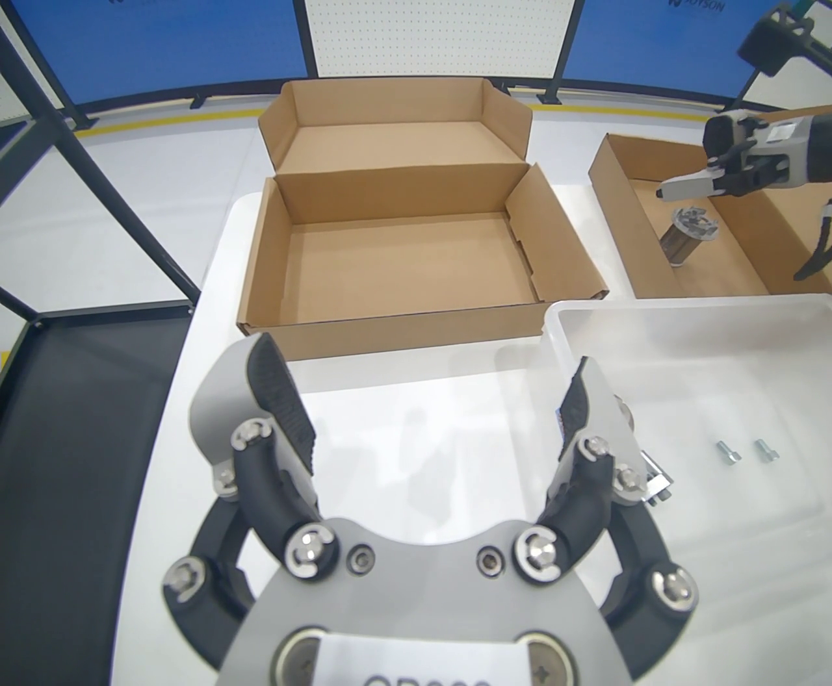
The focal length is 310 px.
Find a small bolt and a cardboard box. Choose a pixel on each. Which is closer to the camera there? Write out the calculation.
Small bolt: pixel (726, 451), depth ≈ 27.2 cm
Cardboard box: pixel (408, 225), depth ≈ 41.0 cm
Comparison: 27.2 < 41.0
Closer to the camera: small bolt
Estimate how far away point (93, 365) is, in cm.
47.3
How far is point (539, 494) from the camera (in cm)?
25.6
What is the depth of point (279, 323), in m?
0.322
